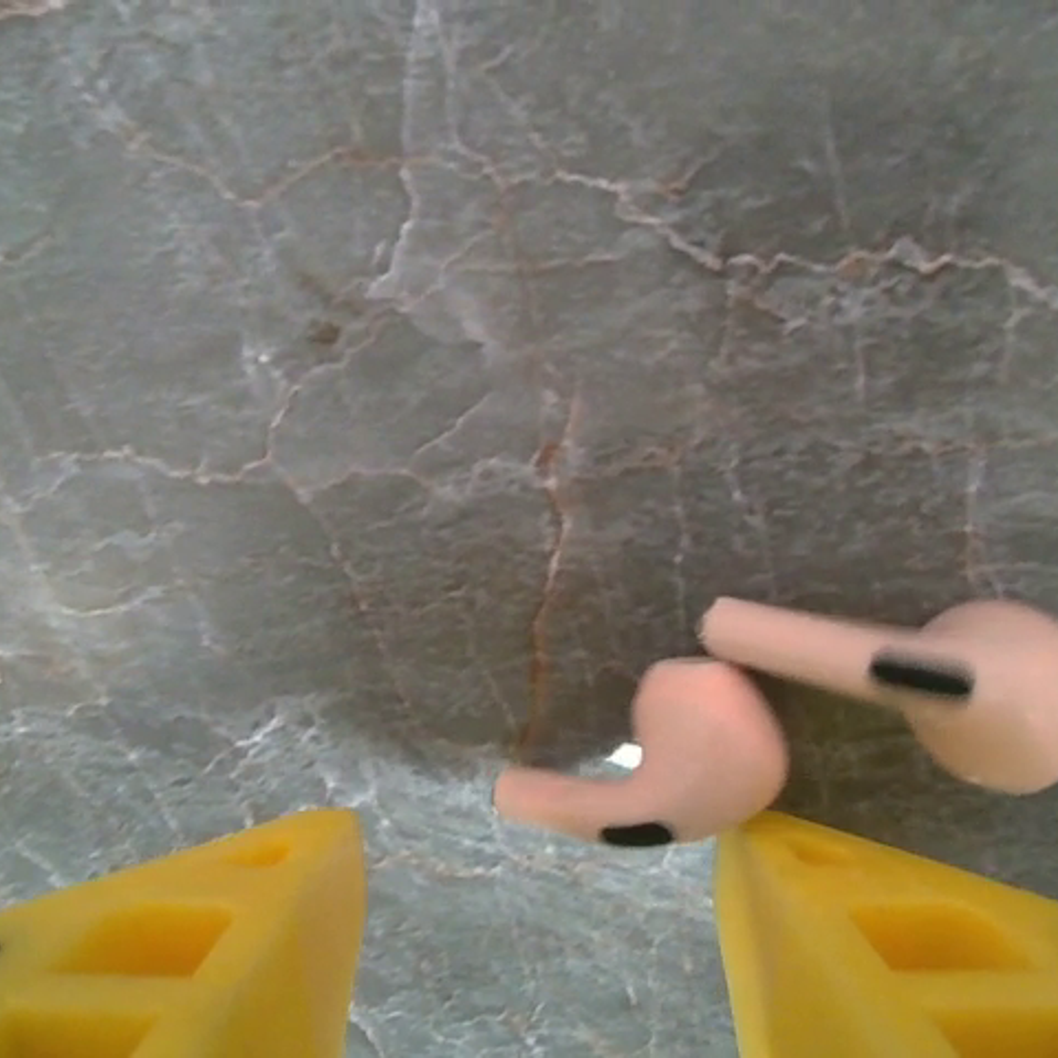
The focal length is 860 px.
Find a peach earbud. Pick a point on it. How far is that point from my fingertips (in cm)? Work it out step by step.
Where the fingertips would meet: pixel (539, 845), depth ≈ 9.3 cm
Peach earbud: pixel (710, 772), depth ≈ 7.8 cm
Forward = object depth - fingertip depth = 7.8 - 9.3 = -1.5 cm
Right of the fingertips ≈ 1.6 cm
Down from the fingertips ≈ -1.2 cm
Distance = √(forward² + right² + down²) = √((-1.5)² + 1.6² + (-1.2)²) = 2.5 cm
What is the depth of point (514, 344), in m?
0.084
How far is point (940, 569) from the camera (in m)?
0.078
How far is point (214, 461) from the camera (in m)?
0.098
